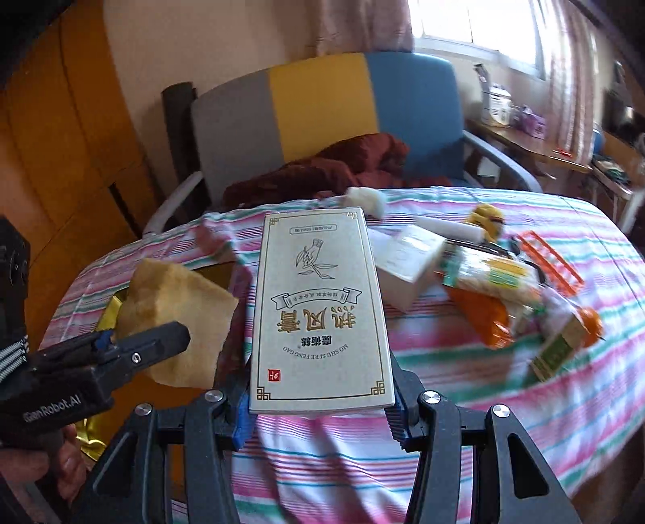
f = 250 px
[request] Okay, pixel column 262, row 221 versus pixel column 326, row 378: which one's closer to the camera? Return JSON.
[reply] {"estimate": "pixel column 326, row 378"}
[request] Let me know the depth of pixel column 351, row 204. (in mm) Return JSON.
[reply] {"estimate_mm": 385}
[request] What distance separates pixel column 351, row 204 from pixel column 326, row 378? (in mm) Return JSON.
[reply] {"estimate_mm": 346}
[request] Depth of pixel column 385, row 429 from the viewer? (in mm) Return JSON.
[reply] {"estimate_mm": 185}
